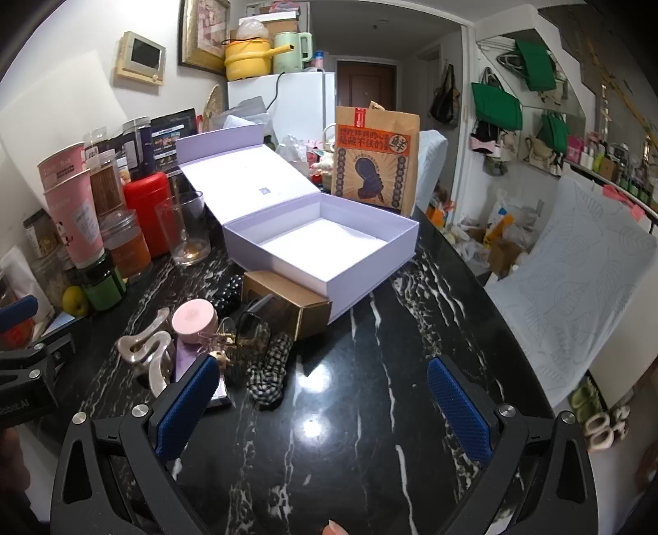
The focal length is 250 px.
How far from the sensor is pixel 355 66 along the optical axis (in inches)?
109.99

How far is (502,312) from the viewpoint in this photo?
65.5 cm

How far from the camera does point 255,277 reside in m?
0.274

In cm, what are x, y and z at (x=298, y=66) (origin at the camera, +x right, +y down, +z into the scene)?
(-11.9, -101.5, 87.3)

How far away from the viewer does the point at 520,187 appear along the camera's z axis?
1624mm

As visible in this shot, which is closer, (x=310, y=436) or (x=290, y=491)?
(x=290, y=491)

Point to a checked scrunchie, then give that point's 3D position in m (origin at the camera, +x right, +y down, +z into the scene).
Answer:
[269,377], at (-0.046, 0.081, 0.199)

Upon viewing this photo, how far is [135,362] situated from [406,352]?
27.6 centimetres

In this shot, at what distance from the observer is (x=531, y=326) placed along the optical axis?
0.562 meters

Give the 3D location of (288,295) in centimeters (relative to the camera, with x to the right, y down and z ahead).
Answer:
(-3.4, 1.4, 24.3)

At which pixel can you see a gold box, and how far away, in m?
[288,305], 0.231 m

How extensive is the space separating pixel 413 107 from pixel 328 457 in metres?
3.608

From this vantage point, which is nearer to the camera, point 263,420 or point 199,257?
point 263,420

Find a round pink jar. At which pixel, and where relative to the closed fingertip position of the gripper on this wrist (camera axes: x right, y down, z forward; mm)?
(194, 320), offset (-134, 4, 104)

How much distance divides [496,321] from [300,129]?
1121 millimetres

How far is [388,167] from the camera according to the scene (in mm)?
411

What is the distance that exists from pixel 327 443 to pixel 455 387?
13.6cm

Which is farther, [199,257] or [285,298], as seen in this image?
[199,257]

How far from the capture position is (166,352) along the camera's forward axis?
0.675 ft

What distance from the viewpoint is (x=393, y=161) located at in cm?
40.1
